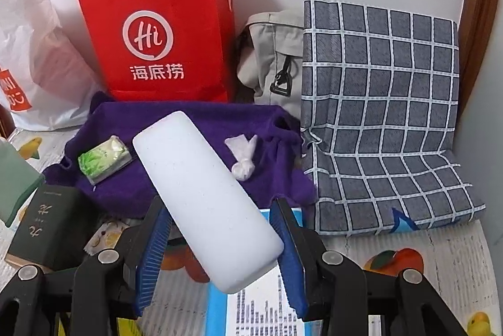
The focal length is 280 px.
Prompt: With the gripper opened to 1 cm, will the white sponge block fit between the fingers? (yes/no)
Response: no

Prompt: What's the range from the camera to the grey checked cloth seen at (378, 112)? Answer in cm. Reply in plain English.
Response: Approximately 34.5 cm.

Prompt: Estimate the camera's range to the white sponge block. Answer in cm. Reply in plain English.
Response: Approximately 9.3 cm.

